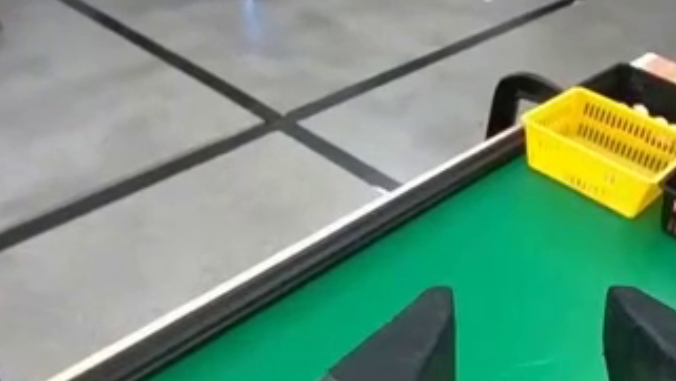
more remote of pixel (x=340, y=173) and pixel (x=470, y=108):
Pixel (x=470, y=108).
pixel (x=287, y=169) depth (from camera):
2.51 m.
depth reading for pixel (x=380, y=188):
2.42 m.
